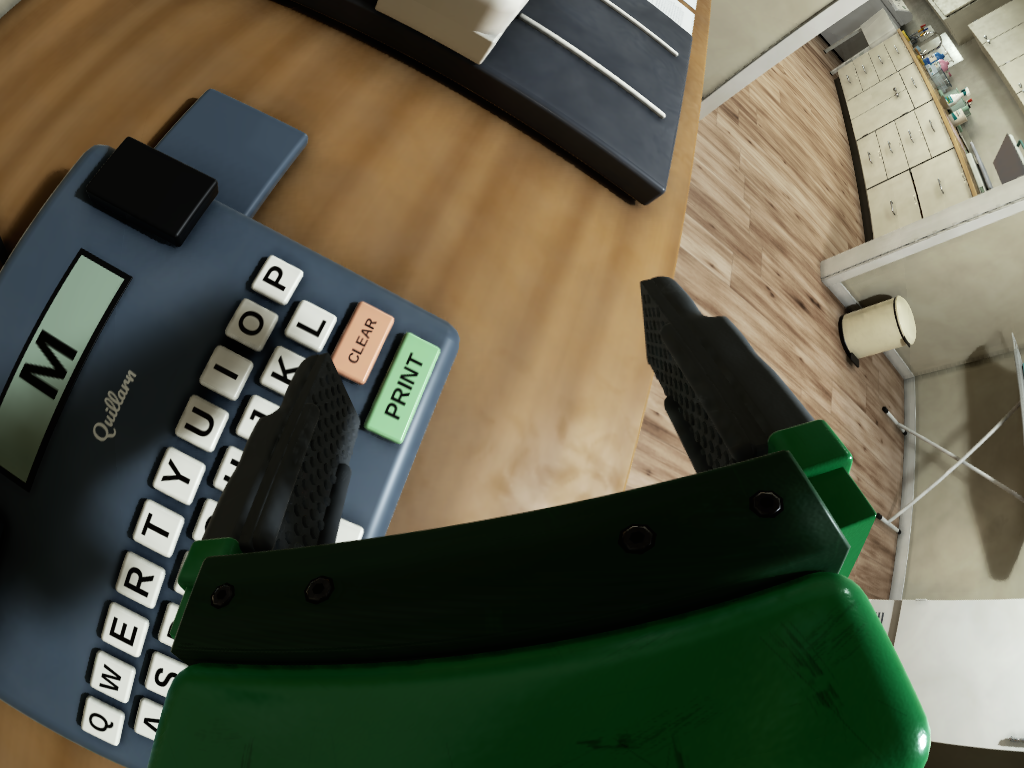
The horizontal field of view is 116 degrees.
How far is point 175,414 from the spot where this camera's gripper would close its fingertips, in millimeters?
139

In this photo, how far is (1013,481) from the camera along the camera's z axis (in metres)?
1.704

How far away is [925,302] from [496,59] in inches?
108.92

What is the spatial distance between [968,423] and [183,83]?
3.427 meters

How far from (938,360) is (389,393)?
339.3cm

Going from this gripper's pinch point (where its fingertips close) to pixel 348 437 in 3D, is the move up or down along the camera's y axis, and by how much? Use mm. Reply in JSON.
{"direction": "down", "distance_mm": 25}

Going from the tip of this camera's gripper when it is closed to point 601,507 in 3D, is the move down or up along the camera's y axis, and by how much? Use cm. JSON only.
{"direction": "down", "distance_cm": 2.5}

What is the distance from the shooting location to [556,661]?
0.048 metres

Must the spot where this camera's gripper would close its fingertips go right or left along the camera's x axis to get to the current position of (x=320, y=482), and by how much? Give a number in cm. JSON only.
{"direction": "left", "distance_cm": 4.3}

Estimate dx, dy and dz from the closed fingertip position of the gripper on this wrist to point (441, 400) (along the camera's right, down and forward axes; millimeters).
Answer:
(-34, 18, 137)

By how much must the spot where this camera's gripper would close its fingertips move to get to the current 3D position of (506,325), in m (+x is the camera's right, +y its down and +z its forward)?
(0.003, -0.028, 0.166)

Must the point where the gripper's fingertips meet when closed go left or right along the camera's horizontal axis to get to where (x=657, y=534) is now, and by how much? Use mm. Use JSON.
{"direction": "right", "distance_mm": 25}

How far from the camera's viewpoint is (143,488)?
0.550 ft

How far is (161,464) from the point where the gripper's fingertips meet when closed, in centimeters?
14.2

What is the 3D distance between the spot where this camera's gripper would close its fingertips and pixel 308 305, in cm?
10.5

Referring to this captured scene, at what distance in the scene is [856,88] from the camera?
3.125 metres

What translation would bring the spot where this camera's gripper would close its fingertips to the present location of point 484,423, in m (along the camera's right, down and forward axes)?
(-0.010, 0.032, 0.146)

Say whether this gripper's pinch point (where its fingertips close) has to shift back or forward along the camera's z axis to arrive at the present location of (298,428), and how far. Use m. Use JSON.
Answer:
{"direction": "back", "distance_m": 0.036}

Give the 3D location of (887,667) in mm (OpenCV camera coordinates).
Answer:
(39, 29, 36)

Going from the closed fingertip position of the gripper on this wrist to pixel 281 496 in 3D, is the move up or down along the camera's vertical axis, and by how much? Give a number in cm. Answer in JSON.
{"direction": "down", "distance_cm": 3.3}
